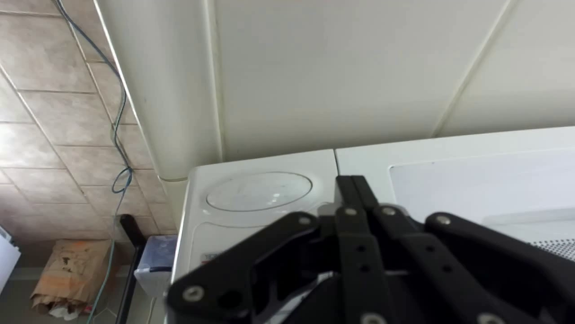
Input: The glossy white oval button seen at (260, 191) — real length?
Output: 0.064 m.
